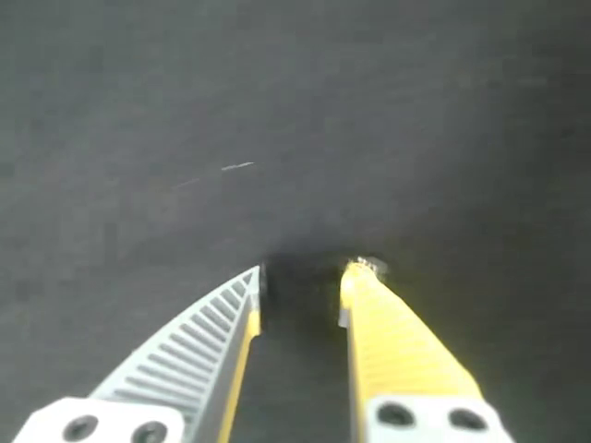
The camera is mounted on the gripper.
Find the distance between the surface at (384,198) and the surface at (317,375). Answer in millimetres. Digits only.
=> 60
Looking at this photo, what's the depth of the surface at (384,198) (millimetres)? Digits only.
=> 118
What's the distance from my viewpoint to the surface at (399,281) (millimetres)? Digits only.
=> 124
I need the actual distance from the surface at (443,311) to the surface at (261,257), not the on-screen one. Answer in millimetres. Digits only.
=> 57
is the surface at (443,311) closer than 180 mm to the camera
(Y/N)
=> Y
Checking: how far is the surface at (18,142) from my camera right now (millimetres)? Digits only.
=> 118
